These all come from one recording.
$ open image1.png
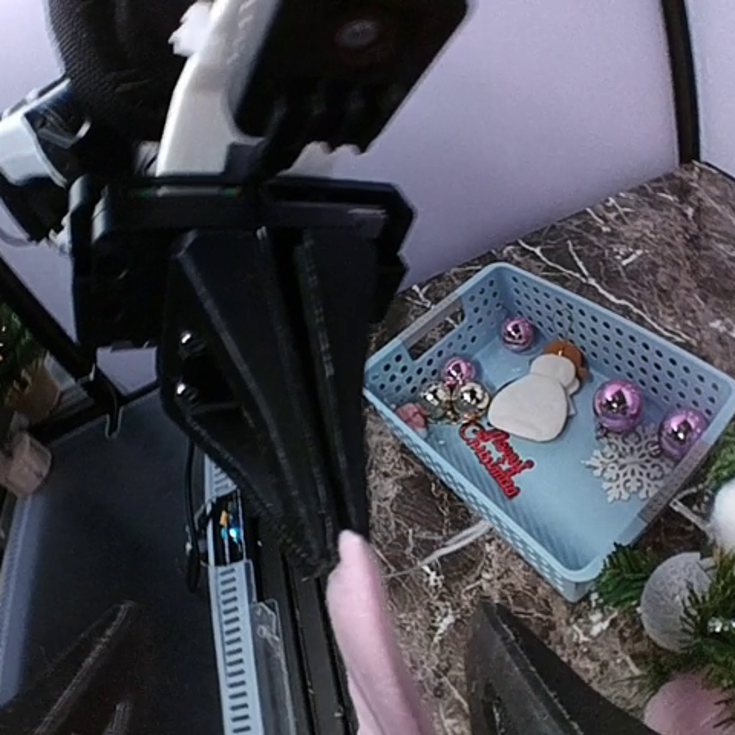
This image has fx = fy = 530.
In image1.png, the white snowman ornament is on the right.
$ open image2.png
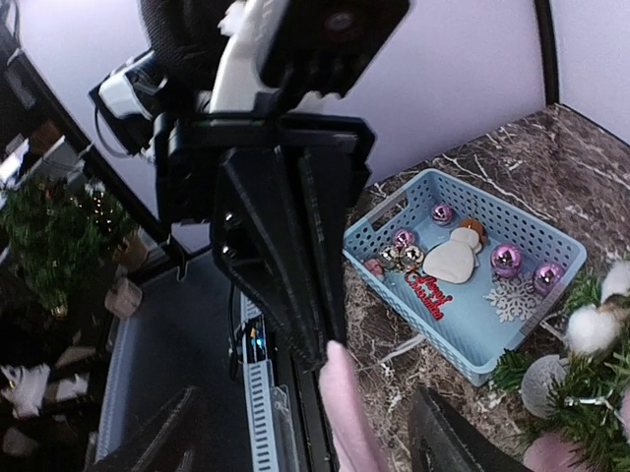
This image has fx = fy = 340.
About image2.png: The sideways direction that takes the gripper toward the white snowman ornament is right.
